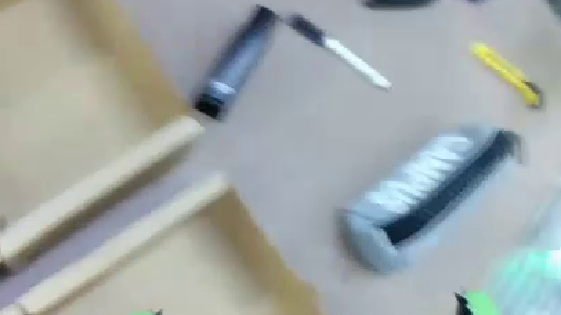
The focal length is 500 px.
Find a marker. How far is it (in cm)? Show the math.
Location: (308, 29)
Edges: (290, 17), (390, 86)
Span in the image = sqrt((390 - 290)**2 + (86 - 17)**2) = 121 px
Actual span ~ 14.8 cm
Depth = focal length * actual span / span in the image = 500 * 14.8 / 121 = 61.2 cm
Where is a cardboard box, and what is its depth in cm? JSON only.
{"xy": [11, 104], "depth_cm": 41.5}
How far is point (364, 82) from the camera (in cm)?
58.5
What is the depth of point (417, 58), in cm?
63.8
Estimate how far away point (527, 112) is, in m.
0.71
